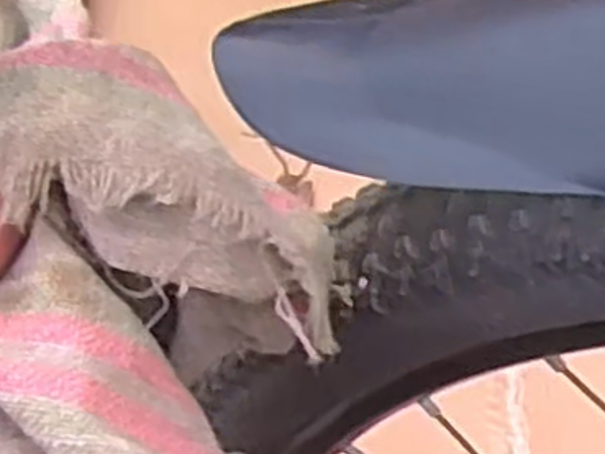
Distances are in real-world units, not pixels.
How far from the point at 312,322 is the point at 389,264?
0.05 m

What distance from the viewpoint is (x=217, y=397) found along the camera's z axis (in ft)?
1.15

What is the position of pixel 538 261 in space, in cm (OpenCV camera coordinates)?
(5.3, 0.8, 24.8)

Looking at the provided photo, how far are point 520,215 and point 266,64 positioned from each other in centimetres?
6.9

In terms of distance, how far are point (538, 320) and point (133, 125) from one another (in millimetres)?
108

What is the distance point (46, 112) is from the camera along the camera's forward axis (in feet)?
0.68

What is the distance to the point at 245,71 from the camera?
26.9 cm

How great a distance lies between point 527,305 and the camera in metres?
0.26

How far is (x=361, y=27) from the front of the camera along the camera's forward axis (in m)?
0.25

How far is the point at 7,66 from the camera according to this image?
0.683 ft

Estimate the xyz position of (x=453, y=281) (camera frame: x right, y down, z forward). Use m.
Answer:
(0.036, 0.013, 0.265)

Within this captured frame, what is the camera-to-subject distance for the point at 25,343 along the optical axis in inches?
8.20

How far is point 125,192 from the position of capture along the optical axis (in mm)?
206

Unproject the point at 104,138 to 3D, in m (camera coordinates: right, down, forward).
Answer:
(-0.035, -0.016, 0.208)

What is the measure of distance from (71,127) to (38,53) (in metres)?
0.01

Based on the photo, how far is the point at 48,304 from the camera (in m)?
0.21

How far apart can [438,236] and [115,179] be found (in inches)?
3.49
